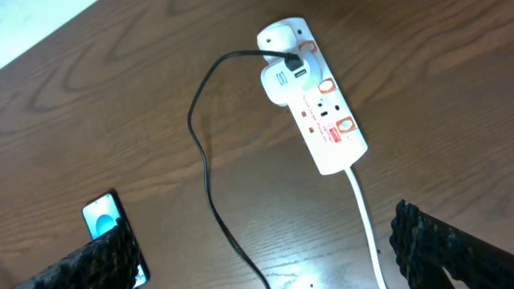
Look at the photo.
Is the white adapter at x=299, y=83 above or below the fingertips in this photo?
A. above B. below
A.
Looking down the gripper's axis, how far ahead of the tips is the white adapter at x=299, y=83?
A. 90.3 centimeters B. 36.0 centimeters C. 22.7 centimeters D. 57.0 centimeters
C.
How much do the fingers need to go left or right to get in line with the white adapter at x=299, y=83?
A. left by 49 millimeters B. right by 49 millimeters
B.
